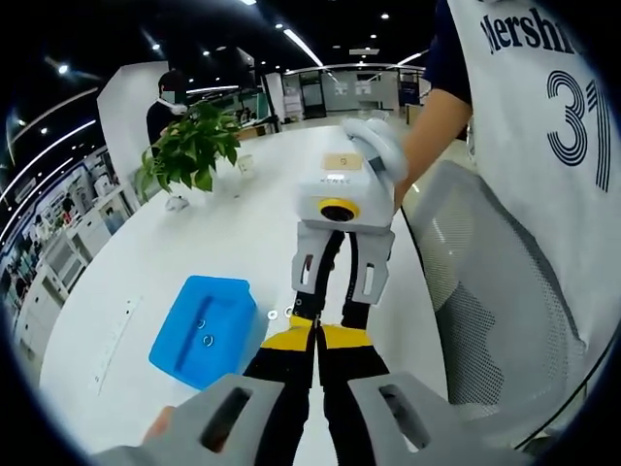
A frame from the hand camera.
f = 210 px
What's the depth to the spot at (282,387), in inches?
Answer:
Approximately 2.1 in.
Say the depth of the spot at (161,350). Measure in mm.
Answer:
Close to 194 mm.
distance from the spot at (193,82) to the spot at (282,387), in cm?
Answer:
They're about 606.2 cm apart.
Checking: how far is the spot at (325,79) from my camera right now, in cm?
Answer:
Somewhere near 485.1 cm.
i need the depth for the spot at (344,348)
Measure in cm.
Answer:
Depth: 8.2 cm.
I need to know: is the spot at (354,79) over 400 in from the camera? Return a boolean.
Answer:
false
